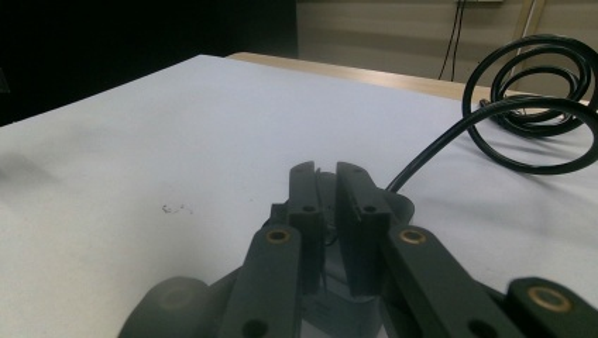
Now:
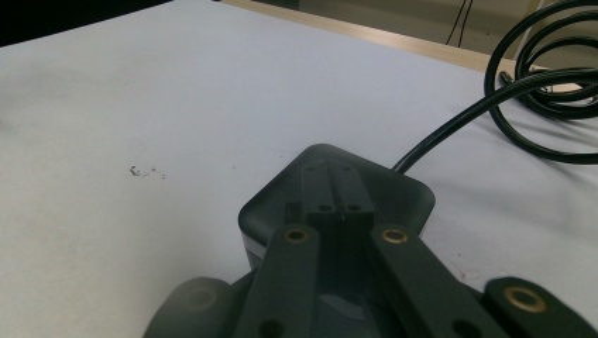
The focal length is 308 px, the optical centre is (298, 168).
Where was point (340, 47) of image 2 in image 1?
[337, 89]
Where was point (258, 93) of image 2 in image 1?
[267, 135]
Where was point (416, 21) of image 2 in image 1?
[410, 57]
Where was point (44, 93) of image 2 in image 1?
[83, 149]
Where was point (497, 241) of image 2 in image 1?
[482, 246]
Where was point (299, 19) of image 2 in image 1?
[299, 67]
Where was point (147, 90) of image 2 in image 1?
[171, 140]
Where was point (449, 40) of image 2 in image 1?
[441, 74]
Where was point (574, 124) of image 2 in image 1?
[548, 141]
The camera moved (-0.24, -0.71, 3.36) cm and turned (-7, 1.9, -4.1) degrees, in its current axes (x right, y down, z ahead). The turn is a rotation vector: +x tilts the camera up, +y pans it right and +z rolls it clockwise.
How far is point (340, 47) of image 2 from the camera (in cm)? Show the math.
Match in image 1: (337, 89)
Lens distortion: small
With the camera's turn undone = (337, 89) rotated by (7, -1.9, 4.1) degrees = (335, 51)
Disparity in x = 335 - 340 = -5 px, too small to triangulate
Estimated depth ~ 36.1 cm
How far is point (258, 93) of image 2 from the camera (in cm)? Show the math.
Match in image 1: (267, 135)
Lens distortion: small
With the camera's turn undone = (267, 135) rotated by (7, -1.9, 4.1) degrees = (260, 93)
Disparity in x = 260 - 258 = 2 px, too small to triangulate
Estimated depth ~ 29.0 cm
